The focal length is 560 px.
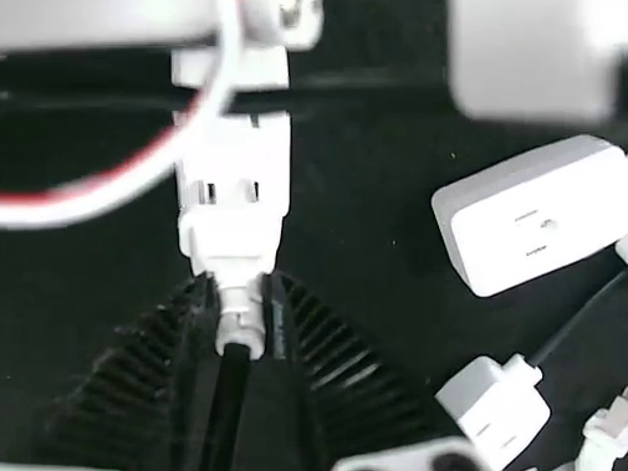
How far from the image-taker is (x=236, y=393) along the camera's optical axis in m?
0.118

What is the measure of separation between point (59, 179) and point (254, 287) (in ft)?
0.241

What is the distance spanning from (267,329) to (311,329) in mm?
15

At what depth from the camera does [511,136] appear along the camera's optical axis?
0.164m

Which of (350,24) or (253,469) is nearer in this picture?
(350,24)

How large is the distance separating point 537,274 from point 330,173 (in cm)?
6.5

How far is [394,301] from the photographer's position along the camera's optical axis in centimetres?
19.0

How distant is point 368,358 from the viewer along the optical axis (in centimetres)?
10.2

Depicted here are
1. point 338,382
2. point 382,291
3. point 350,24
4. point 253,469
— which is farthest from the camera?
point 253,469

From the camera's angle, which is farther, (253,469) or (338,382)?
(253,469)

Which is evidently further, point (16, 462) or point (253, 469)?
point (253, 469)

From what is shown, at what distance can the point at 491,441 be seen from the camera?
201 millimetres

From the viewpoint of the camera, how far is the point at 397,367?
0.327 feet

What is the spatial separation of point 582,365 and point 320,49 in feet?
0.483

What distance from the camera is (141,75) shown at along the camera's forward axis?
0.148 m

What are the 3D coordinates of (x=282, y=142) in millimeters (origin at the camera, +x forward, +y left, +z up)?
(140, 8, 23)

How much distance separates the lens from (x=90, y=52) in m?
0.144

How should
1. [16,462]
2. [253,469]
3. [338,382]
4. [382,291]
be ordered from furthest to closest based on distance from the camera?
1. [253,469]
2. [382,291]
3. [338,382]
4. [16,462]

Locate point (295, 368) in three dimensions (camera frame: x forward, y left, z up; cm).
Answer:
(10.1, 0.3, -2.4)

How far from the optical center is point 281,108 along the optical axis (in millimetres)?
140

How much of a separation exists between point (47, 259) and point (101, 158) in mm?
40

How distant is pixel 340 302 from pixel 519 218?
6.3 centimetres

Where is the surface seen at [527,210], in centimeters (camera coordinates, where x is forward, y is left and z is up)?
(15.5, -5.7, 0.7)
